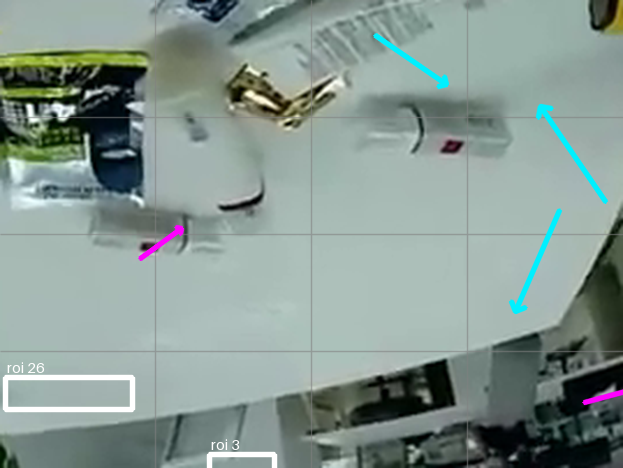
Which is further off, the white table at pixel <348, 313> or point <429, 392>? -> point <429, 392>
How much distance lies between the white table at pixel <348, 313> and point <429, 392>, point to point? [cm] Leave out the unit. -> 287.1
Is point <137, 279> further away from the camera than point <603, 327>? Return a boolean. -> false
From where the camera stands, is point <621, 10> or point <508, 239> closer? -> point <621, 10>
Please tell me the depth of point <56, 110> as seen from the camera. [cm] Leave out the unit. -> 28.5
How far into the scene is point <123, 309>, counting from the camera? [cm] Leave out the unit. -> 58.8
